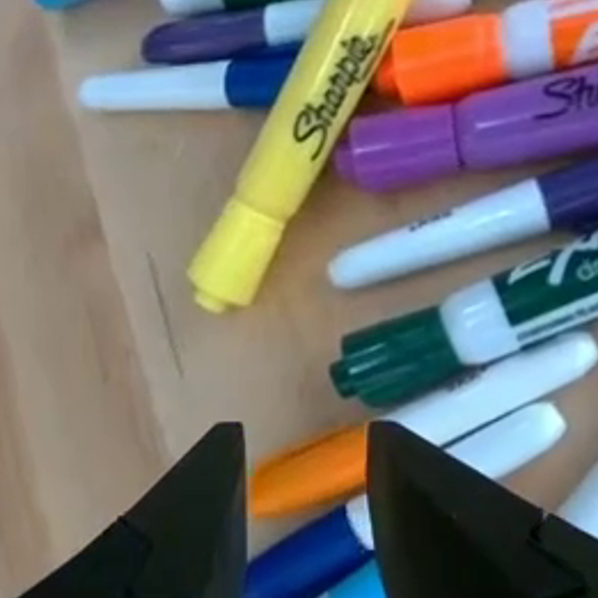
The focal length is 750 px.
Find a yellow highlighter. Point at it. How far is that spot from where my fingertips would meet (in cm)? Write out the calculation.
Where the fingertips would meet: pixel (322, 459), depth ≈ 10.9 cm
Yellow highlighter: pixel (342, 49), depth ≈ 16.5 cm
Ahead = object depth - fingertip depth = 16.5 - 10.9 = 5.6 cm
Right of the fingertips ≈ 1.0 cm
Down from the fingertips ≈ -8.1 cm
Total distance = √(ahead² + right² + down²) = √(5.6² + 1.0² + (-8.1)²) = 9.9 cm
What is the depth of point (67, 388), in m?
0.22
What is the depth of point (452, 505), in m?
0.08
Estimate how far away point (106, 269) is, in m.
0.21
